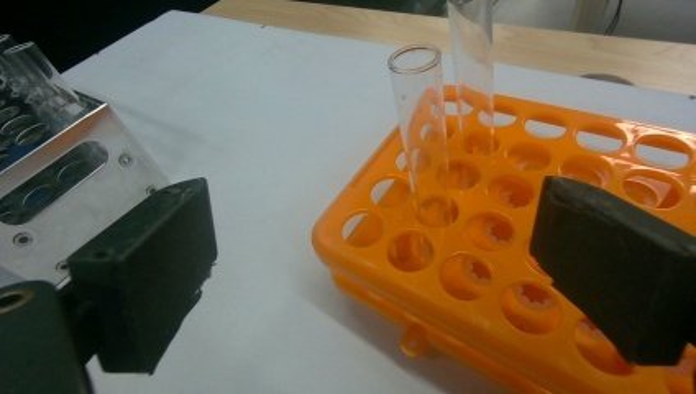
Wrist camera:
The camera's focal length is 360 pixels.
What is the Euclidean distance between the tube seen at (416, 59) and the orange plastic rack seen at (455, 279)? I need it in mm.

78mm

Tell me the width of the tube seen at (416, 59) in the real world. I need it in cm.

1.4cm

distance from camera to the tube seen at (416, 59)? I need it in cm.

10.9cm

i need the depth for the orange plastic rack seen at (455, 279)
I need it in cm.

13.1cm

